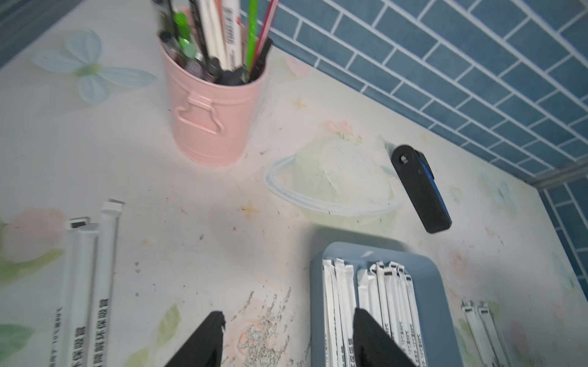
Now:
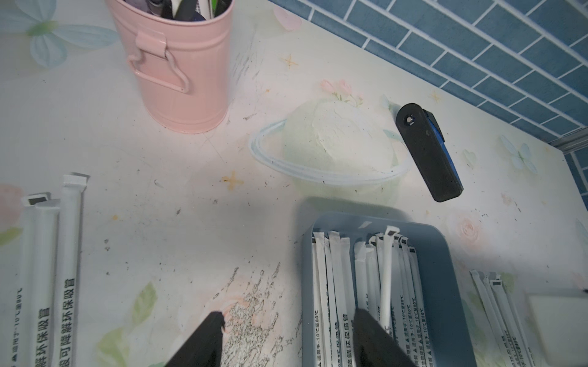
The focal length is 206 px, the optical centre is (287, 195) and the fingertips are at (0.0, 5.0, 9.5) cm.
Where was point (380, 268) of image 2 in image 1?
[380, 295]
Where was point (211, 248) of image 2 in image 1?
[230, 272]
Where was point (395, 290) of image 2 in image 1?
[395, 316]
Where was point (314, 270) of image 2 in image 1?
[323, 295]
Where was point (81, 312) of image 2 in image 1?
[112, 331]
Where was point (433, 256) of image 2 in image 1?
[427, 284]
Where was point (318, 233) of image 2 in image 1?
[325, 261]
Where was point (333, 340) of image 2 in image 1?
[339, 363]
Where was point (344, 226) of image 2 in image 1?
[348, 255]
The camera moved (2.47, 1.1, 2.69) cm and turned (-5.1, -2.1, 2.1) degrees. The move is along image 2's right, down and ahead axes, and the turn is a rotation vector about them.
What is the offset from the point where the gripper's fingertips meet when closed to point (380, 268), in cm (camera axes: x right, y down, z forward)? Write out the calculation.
Same point in image 1: (380, 295)
Lens distortion: small
Corrected for the turn = (380, 295) rotated by (5.1, 2.1, -2.1) degrees = (389, 271)
Disparity in x = 389 - 380 = 9 px, too small to triangulate
Estimated depth ≈ 24.9 cm
Right of the camera ≈ 11.2 cm
Down from the camera ≈ 8.2 cm
From the fingertips = (right, down, depth) - fingertips = (11.2, 8.2, 24.9) - (0.0, 5.0, 9.5) = (11.2, 3.2, 15.4) cm
Would the fingertips close on that exact spot? no
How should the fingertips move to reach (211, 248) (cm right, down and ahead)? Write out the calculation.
Same point in image 1: (230, 272)
Lens distortion: small
Corrected for the turn = (230, 272) rotated by (5.1, 2.1, -2.1) degrees = (242, 253)
Disparity in x = 242 - 211 = 31 px
Pixels from centre = 242 - 287 = -45 px
Depth = (focal length * move right - pixels from centre * move ahead) / disparity = (206 * 2.47 - (-45) * 2.69) / 31 = (508.82 - (-121.05)) / 31 = 629.87 / 31 = 20.3 cm
Right of the camera ≈ -7.5 cm
Down from the camera ≈ 4.8 cm
From the fingertips = (right, down, depth) - fingertips = (-7.5, 4.8, 20.3) - (0.0, 5.0, 9.5) = (-7.5, -0.2, 10.8) cm
Would the fingertips close on that exact spot? no
